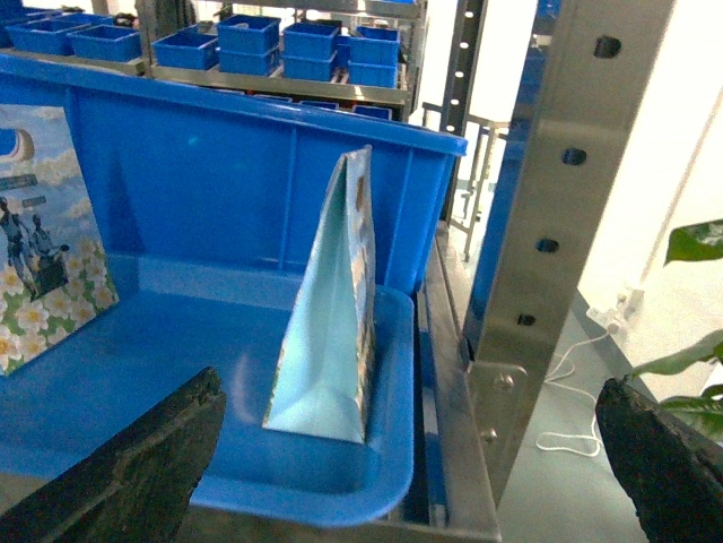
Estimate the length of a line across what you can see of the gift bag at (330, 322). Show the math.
True span ≈ 16.0 cm
Opposite edges: (313, 435), (357, 150)
Span in the image = √((357 − 313)² + (435 − 150)²) = 288 px
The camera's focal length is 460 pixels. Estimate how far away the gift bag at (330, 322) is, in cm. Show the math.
Distance from the camera = focal length × true span / span in the image = 460 × 16.0 / 288 = 25.6 cm
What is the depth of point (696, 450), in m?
0.07
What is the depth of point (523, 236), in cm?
25.2
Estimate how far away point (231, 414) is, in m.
0.28
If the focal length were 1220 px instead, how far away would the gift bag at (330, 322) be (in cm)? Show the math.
Distance from the camera = focal length × true span / span in the image = 1220 × 16.0 / 288 = 67.8 cm
